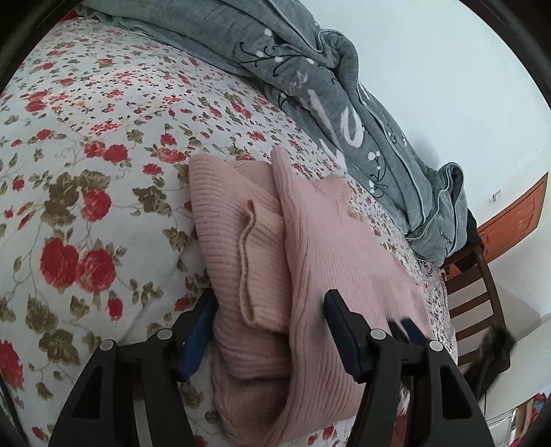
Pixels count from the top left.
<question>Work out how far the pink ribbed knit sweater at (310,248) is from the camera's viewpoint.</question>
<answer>12.4 centimetres.</answer>
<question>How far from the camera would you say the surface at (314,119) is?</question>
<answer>38.4 centimetres.</answer>
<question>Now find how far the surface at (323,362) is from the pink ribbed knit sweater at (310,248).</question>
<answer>6.5 centimetres.</answer>
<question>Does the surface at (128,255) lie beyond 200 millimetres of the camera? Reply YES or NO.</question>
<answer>NO.</answer>
